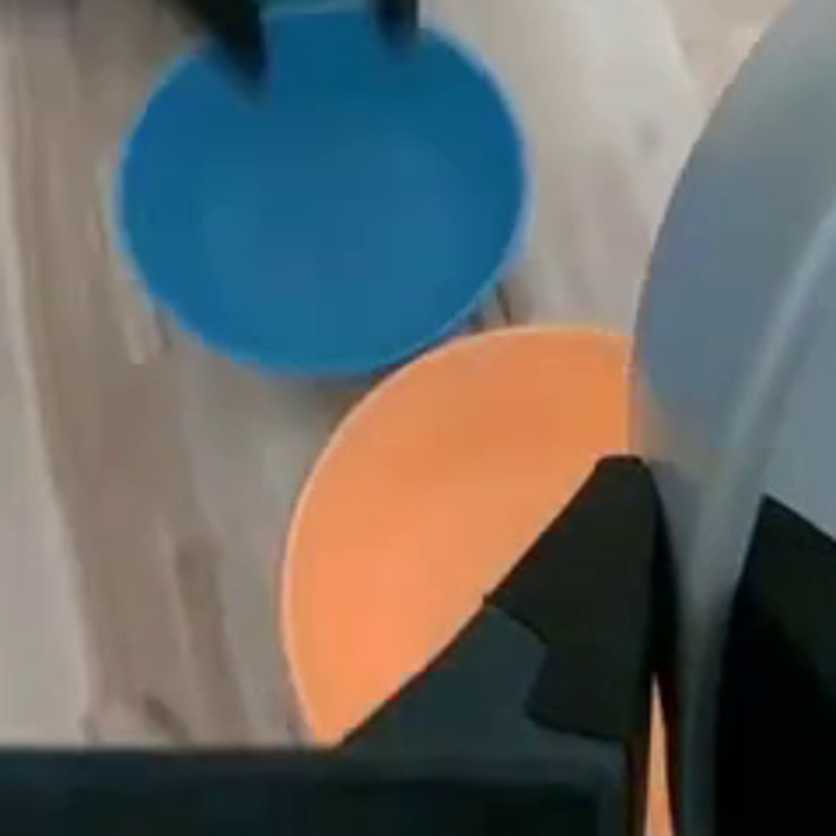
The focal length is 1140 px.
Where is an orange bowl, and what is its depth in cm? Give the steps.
Pixel: (463, 449)
Edge pixels: (289, 649), (582, 330)
Span in pixels = √((582 − 289)² + (649 − 330)²) = 433 px
Physical span ≈ 13.5 cm
Distance from the camera = focal length × physical span ÷ span in pixels = 1140 × 13.5 ÷ 433 = 35.5 cm
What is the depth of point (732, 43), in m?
0.524
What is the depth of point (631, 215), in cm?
49.2
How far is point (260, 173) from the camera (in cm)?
46.5
